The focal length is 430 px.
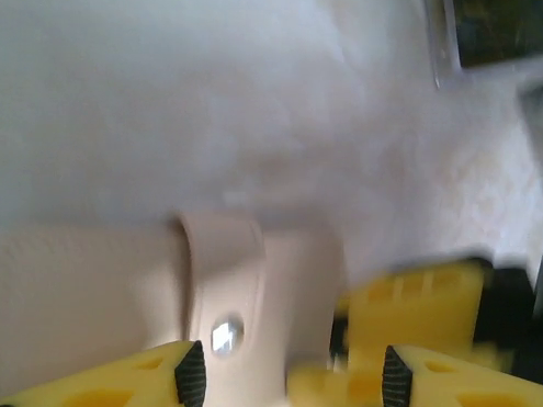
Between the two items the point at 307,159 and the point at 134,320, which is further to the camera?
the point at 307,159

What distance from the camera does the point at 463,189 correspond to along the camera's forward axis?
0.222 metres

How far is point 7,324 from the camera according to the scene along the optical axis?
92mm

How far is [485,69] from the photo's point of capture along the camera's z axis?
0.177 meters

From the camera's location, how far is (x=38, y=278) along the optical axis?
0.309 ft

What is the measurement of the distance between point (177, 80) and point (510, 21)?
5.29 inches

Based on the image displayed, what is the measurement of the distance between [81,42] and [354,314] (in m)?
0.116

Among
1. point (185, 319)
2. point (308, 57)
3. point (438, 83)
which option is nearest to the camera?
point (185, 319)

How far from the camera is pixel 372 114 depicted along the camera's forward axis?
16.3cm

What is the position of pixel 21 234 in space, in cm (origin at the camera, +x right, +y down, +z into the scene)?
(-5.3, 0.6, 9.3)

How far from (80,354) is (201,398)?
0.030 meters

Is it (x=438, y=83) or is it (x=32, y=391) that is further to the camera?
(x=438, y=83)

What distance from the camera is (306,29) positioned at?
0.135m

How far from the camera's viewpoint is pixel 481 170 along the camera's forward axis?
23.2cm

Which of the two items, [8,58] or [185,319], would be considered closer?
[8,58]

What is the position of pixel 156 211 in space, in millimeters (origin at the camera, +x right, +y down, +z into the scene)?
(-30, 2, 113)

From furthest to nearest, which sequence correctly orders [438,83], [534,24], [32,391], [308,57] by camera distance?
[438,83] > [534,24] > [308,57] > [32,391]

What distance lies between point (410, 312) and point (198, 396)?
0.262 feet

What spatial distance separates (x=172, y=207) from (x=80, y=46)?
0.044 meters

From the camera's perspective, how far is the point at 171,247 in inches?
4.43

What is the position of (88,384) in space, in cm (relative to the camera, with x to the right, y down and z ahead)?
(-3.0, 3.0, 7.3)

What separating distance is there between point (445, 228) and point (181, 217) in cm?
15.1

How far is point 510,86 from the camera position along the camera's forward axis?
0.787 ft
